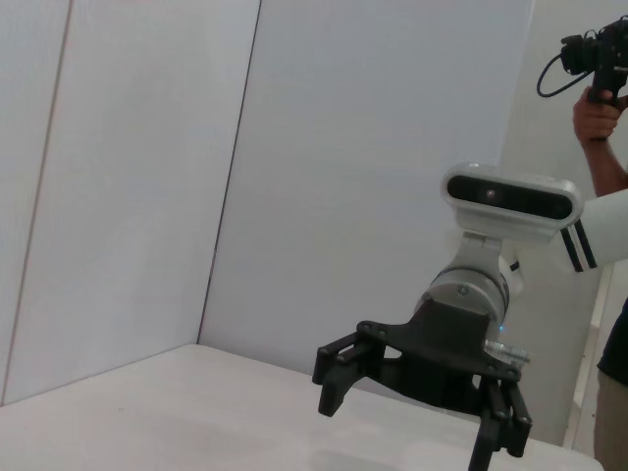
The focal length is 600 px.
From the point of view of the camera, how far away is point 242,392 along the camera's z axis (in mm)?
732

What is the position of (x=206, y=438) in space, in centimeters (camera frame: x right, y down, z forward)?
(-9.7, 19.4, 58.1)

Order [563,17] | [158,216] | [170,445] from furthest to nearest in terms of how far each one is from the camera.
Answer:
1. [563,17]
2. [158,216]
3. [170,445]

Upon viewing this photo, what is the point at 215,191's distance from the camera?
33.90 inches

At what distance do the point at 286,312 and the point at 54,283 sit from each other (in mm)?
376

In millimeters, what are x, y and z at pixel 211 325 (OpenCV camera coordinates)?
(-145, 132, 905)

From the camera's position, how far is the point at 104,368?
0.69 meters

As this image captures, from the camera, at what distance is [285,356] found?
881 mm

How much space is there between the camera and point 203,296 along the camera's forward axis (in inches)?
35.27

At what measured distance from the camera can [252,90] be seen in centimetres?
88.8

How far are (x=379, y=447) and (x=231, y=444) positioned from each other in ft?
0.57

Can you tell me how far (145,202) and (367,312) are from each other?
35.2 centimetres

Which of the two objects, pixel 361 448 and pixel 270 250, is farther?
pixel 270 250

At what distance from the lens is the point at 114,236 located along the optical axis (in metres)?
0.65

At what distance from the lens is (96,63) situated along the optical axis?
22.55 inches

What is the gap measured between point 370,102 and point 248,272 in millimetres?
305

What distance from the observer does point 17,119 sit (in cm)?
49.5

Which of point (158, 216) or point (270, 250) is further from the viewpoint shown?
point (270, 250)

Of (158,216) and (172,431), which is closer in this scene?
(172,431)

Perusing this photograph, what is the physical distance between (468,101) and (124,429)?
59.9 centimetres

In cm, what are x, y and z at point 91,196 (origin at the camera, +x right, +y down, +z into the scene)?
(-21.6, -4.2, 60.4)

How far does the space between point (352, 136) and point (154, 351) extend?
40.4 cm

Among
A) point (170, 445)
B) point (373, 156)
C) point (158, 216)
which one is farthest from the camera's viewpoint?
point (373, 156)
